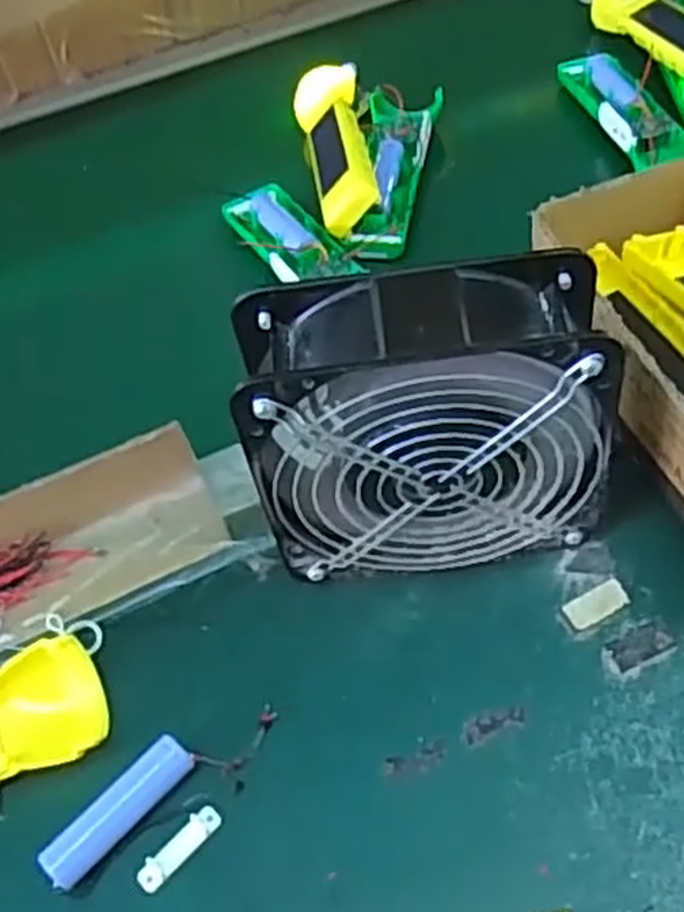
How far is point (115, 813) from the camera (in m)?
0.374
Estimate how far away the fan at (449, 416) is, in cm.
40.9
